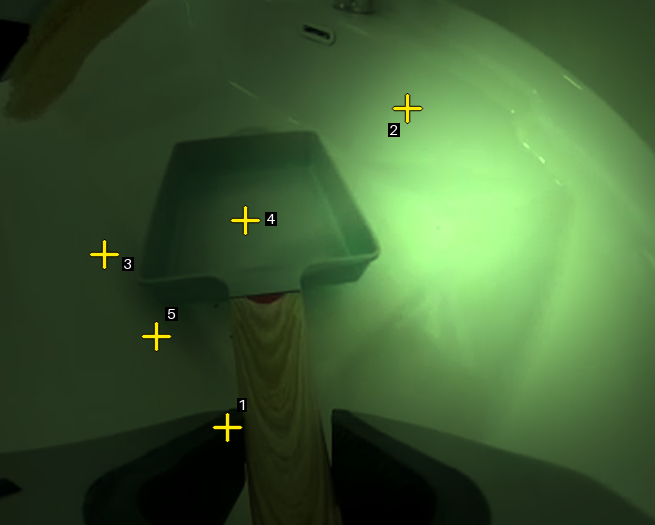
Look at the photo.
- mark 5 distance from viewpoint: 16.9 cm
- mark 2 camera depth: 25.2 cm
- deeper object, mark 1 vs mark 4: mark 4
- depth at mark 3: 19.6 cm
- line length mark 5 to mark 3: 10.4 cm
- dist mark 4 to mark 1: 19.3 cm
